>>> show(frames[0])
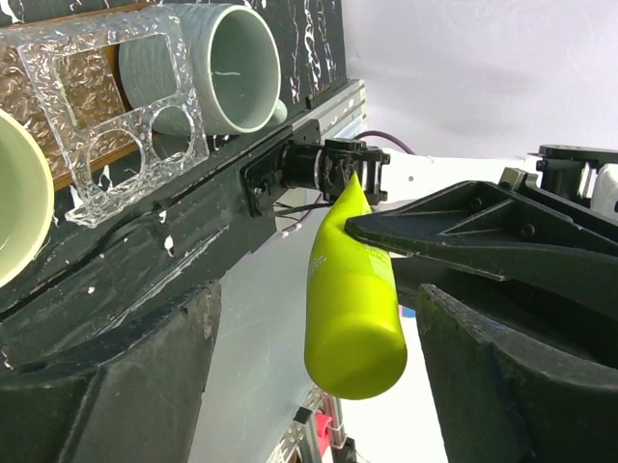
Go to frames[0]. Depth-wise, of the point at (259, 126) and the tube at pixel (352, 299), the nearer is the tube at pixel (352, 299).
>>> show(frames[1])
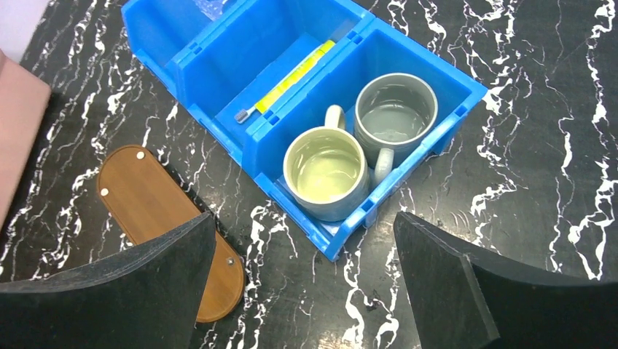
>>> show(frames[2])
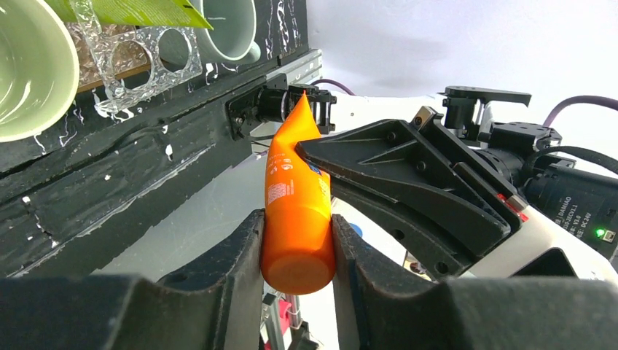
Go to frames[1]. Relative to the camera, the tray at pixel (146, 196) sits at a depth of 456 mm.
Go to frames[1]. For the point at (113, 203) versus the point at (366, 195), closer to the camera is the point at (366, 195).
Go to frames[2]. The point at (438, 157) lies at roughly 194 mm from the camera.
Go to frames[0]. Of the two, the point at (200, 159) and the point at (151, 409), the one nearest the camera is the point at (151, 409).
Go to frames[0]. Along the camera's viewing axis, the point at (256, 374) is 626 mm out.
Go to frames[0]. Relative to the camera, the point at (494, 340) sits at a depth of 85 mm.
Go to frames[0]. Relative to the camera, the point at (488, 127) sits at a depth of 716 mm.
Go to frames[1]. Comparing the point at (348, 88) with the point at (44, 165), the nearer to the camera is the point at (348, 88).
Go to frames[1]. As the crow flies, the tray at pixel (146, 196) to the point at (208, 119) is 147 mm.
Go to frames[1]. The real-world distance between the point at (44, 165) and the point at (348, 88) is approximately 537 mm.
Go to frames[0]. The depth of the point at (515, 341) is 86 mm.
